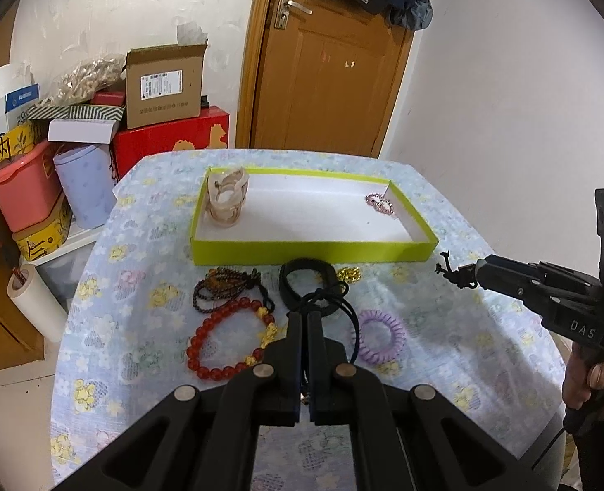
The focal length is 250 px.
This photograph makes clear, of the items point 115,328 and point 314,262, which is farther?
point 314,262

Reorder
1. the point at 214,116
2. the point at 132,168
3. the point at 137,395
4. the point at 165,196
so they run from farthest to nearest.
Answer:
the point at 214,116
the point at 132,168
the point at 165,196
the point at 137,395

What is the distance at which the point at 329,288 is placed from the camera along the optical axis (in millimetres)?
224

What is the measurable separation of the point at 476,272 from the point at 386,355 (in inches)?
3.90

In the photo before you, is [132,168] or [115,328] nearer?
[115,328]

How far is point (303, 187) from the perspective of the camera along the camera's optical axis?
36.4 cm

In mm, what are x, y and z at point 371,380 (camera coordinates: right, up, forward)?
(21, -41, 68)

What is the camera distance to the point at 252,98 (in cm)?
88.1

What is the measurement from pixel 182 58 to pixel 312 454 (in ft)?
2.878

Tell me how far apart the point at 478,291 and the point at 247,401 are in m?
0.326

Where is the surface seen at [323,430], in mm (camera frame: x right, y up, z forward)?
(15, -128, 141)

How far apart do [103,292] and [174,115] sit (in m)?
0.677

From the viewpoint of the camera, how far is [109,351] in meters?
0.147

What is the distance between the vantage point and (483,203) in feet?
3.472

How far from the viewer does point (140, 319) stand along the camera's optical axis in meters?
0.178

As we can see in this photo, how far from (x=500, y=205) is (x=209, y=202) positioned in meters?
1.311

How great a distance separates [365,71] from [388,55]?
0.655 feet

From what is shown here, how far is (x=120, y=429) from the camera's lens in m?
0.106

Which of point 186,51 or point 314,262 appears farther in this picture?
point 186,51

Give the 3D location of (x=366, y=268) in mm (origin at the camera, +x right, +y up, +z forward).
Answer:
(70, -25, 270)

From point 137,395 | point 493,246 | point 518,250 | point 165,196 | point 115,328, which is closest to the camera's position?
point 137,395

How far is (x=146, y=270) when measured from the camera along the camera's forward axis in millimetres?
216

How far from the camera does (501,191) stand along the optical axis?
3.113ft
